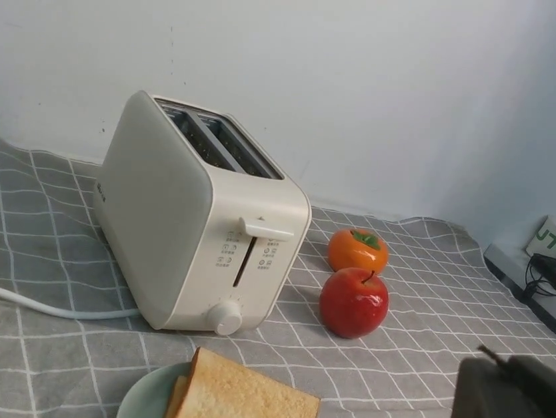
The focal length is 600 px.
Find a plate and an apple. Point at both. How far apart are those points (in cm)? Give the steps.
Plate: pixel (145, 401), depth ~ 44.0 cm
Apple: pixel (355, 296), depth ~ 63.5 cm
Difference across the image ~ 19.4 cm
Depth difference = 63.5 - 44.0 = 19.5 cm
Straight-line distance = sqrt(difference across the image**2 + depth difference**2) = sqrt(19.4**2 + 19.5**2) = 27.5 cm
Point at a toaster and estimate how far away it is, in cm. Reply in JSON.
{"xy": [201, 207], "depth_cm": 46.8}
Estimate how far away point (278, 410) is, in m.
0.46
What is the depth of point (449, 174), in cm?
109.1
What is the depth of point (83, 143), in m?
0.79
